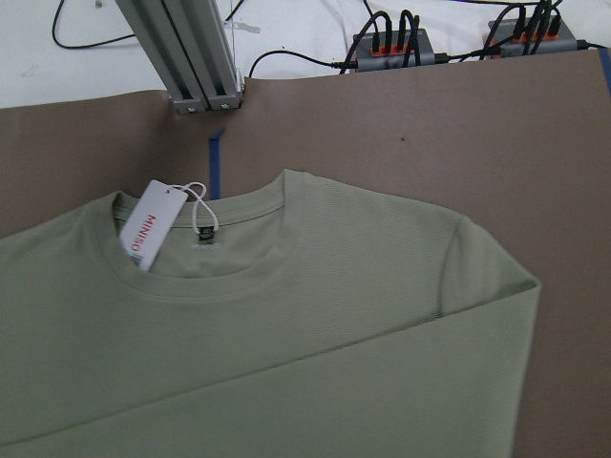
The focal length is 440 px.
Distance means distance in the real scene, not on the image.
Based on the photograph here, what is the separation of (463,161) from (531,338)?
17.0cm

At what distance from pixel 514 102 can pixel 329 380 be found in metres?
0.322

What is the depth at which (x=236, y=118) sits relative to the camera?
1.454 feet

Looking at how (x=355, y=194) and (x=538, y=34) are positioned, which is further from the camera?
(x=538, y=34)

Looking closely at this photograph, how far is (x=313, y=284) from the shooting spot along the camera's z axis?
1.306ft

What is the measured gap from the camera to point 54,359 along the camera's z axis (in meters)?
0.387

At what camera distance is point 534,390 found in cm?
37.0

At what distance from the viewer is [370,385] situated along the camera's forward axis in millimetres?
373

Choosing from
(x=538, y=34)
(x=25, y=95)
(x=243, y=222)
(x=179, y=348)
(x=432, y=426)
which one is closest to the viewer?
(x=432, y=426)

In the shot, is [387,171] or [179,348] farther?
[387,171]

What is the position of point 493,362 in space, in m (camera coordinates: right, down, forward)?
(0.157, 0.114, 0.372)

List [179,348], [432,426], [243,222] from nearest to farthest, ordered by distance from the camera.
[432,426]
[179,348]
[243,222]

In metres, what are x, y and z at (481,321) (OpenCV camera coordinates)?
(0.151, 0.081, 0.380)

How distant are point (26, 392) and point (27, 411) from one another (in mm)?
16

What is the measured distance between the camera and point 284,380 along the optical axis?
1.233ft

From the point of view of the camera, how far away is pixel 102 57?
589mm

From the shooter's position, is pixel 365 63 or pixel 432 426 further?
pixel 365 63

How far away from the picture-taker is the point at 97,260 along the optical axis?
16.13 inches

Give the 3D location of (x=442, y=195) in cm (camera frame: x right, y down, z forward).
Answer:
(12.8, -3.1, 41.7)

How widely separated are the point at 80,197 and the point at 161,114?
114 millimetres

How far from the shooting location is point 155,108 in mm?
448

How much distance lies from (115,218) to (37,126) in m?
0.133

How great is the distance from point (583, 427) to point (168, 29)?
1.505 feet
